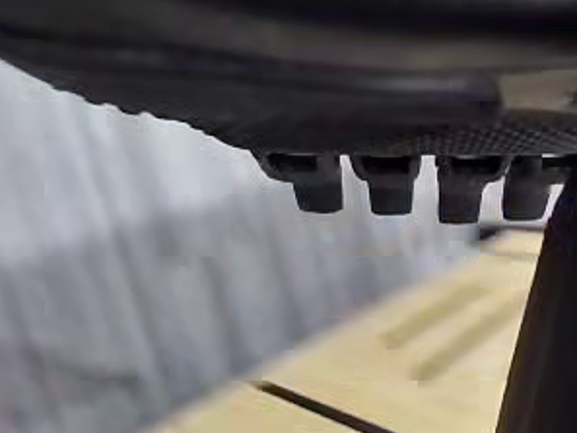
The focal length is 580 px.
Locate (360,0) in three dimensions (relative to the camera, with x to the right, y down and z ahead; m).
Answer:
(0.006, -0.017, 0.048)

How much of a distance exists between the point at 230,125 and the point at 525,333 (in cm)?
4.6

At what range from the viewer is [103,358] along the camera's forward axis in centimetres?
76.7

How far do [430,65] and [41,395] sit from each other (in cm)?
76.4

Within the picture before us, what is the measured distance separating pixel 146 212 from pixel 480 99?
0.754 meters

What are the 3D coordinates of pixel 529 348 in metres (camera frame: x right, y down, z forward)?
(0.030, 0.017, 0.068)

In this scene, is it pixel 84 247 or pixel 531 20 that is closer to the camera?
pixel 531 20

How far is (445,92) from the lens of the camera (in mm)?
57

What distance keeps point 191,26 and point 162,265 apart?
2.516ft

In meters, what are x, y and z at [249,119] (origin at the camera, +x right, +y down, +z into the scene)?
(-0.004, -0.011, 0.074)

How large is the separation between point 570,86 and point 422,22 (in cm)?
1.8

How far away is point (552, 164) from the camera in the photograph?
0.103 metres

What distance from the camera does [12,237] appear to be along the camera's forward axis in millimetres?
709

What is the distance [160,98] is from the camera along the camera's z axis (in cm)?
6.9

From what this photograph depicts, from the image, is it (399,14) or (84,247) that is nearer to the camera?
(399,14)

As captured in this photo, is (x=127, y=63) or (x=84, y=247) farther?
(x=84, y=247)

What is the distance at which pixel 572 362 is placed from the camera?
0.177ft

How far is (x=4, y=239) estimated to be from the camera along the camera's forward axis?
0.706 meters

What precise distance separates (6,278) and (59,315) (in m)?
0.067

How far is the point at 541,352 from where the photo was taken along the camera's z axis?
0.062m

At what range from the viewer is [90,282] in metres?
0.758
